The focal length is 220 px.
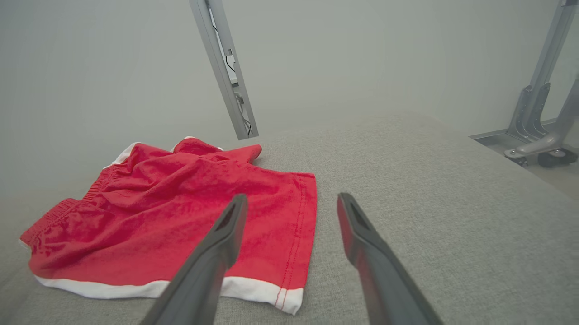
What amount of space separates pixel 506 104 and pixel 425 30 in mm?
441

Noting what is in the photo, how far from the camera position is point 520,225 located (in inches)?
6.99

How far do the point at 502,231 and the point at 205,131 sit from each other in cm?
71.0

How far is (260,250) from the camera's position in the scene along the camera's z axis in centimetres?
19.2

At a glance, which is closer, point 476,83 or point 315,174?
point 315,174

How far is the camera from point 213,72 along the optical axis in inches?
24.28

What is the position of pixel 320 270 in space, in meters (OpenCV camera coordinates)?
(0.025, 0.072, 0.177)

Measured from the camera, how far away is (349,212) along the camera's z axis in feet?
0.300

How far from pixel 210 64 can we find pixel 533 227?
2.279ft

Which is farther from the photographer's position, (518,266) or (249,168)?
(249,168)

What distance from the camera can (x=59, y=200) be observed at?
0.345 m

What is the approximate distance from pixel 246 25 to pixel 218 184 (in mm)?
513

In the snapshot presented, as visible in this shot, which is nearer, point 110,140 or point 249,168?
point 249,168

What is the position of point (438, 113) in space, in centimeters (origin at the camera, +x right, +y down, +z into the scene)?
(50.9, -22.7, 75.1)

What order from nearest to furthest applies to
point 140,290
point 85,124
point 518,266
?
point 518,266 → point 140,290 → point 85,124

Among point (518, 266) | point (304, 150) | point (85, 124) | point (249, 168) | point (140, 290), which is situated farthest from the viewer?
point (85, 124)

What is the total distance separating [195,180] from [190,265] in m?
0.206

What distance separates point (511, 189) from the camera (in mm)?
212

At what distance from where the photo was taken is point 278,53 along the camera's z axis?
0.609m

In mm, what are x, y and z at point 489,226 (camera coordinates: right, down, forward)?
(167, 39, 182)

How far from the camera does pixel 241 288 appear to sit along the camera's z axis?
166 millimetres

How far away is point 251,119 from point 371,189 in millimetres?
553

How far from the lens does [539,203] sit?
19.2 cm
